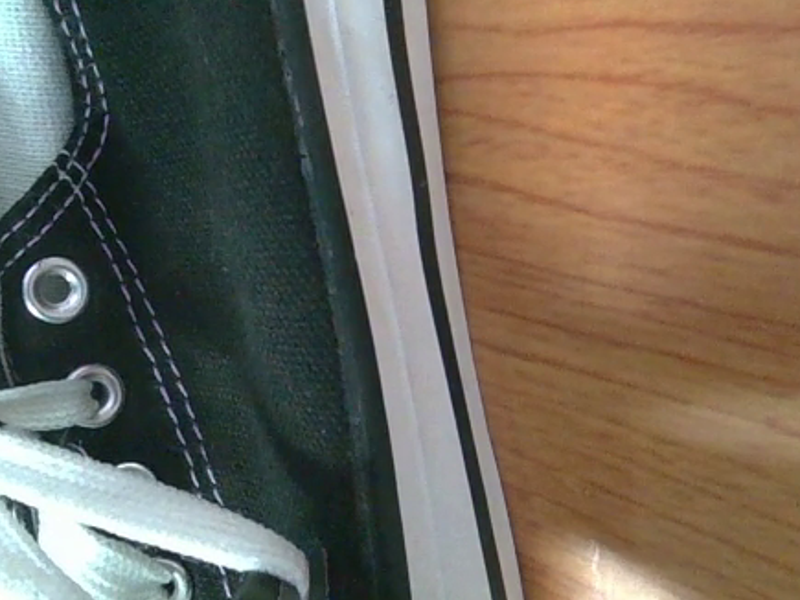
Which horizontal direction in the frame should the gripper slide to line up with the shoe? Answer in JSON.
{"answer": "left"}
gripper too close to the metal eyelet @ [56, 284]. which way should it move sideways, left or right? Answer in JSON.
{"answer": "right"}
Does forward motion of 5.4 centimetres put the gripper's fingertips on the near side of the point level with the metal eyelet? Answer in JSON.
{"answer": false}
